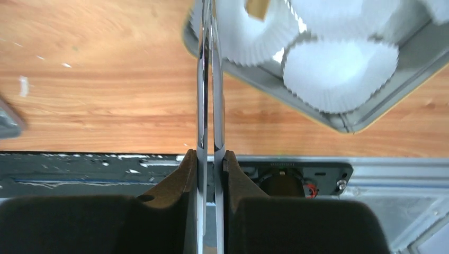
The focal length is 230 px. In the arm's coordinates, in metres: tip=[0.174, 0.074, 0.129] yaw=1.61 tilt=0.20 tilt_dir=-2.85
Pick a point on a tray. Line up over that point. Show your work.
Tray: at (421, 39)
Going straight down, the gripper lands at: (223, 74)
Offset right in the image ≈ 0.170 m
Offset up in the image ≈ 0.046 m
Image right, in the arm's axes = (cos(yaw), sin(yaw)) = (cos(1.61), sin(1.61)) = (-0.039, 0.999)
Image up, in the arm's axes = (-sin(yaw), cos(yaw)) = (-0.999, -0.039)
Move = offset right · image right + offset up · image up = 0.170 · (-0.039, 0.999) + 0.046 · (-0.999, -0.039) = (-0.053, 0.168) m
New position = tip + move = (0.174, 0.074) + (-0.053, 0.168) = (0.121, 0.242) m
Distance to move = √((-0.053)² + 0.168²) = 0.176 m
Lined up before the move (within 0.02 m)? 0.176 ≥ 0.02, so no
